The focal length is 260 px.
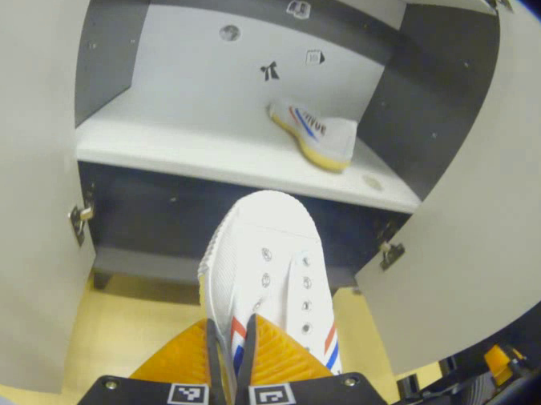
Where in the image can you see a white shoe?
[271,266]

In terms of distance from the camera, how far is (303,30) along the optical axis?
0.319m

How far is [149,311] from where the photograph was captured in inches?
11.45

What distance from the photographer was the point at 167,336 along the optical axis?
0.274 m

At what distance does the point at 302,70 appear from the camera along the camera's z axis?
373mm

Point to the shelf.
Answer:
(199, 145)

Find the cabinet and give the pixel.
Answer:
(119, 26)

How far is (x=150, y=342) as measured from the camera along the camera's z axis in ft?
0.846

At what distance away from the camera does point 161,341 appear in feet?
0.872

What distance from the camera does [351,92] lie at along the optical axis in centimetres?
42.0

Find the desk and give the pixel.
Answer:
(119, 321)

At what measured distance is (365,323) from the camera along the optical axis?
1.213ft
